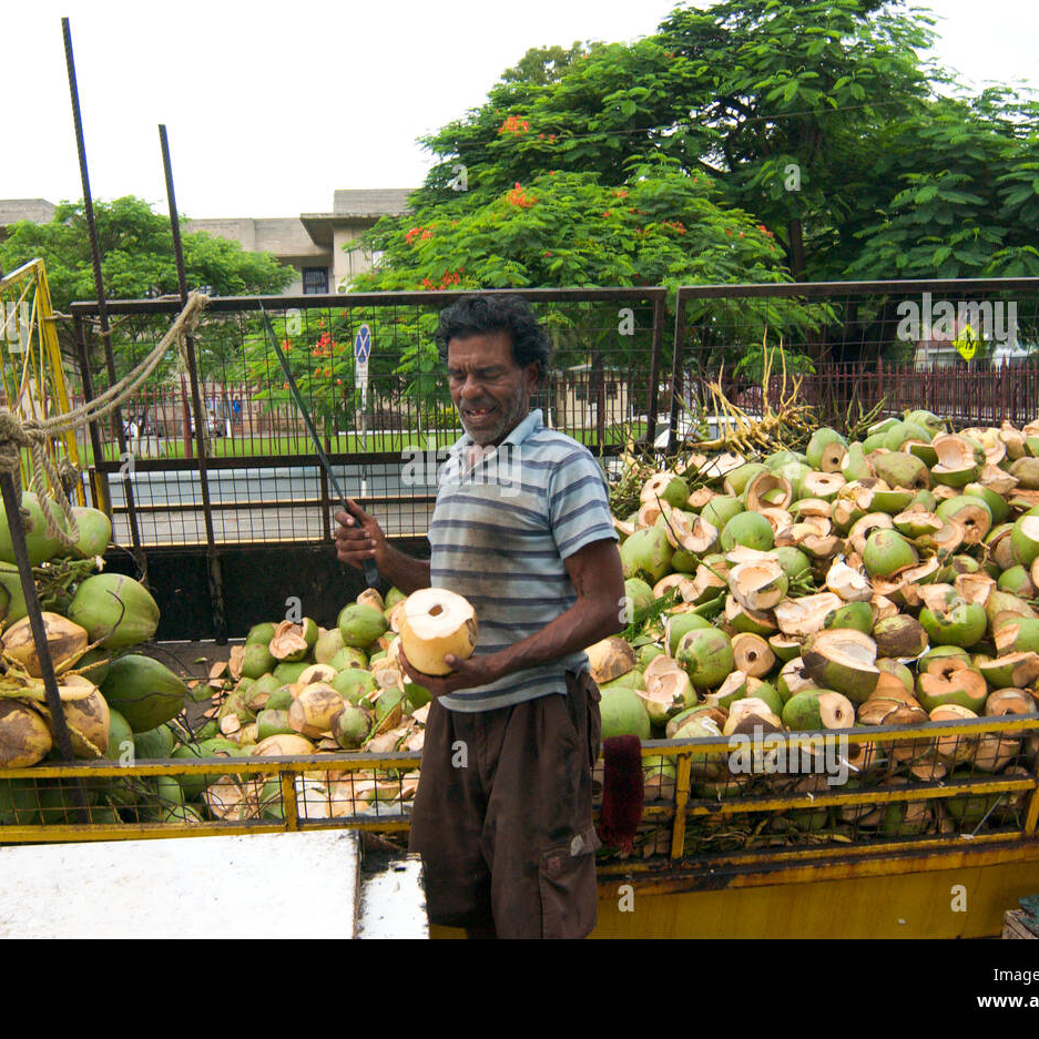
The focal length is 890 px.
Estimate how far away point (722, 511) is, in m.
3.49
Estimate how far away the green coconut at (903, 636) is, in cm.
278.1
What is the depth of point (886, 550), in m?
3.04
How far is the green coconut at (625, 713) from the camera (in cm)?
252.9
